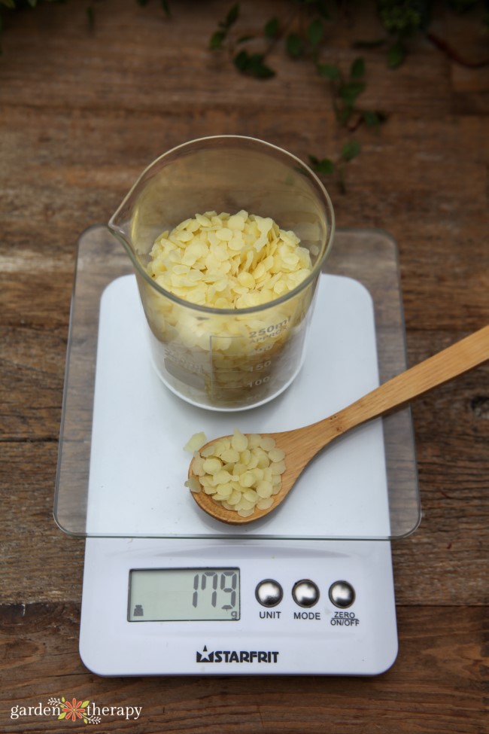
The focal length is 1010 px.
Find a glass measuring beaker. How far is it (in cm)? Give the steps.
Position in the image: (226, 334)
Edge pixels: (223, 135), (228, 409)
Apparent span = sqrt((228 - 223)**2 + (409 - 135)**2) = 274 px
True span ~ 10.8 cm
Distance from the camera = focal length * true span / apparent span = 1010 * 10.8 / 274 = 39.8 cm
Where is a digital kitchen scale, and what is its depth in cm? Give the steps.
Position in the image: (201, 558)
Edge pixels: (235, 672), (337, 236)
Apparent span = sqrt((337 - 235)**2 + (672 - 236)**2) = 448 px
True span ~ 18.3 cm
Distance from the camera = focal length * true span / apparent span = 1010 * 18.3 / 448 = 41.3 cm
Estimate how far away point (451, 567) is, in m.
0.434
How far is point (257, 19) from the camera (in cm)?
54.6
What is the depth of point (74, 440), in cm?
42.7
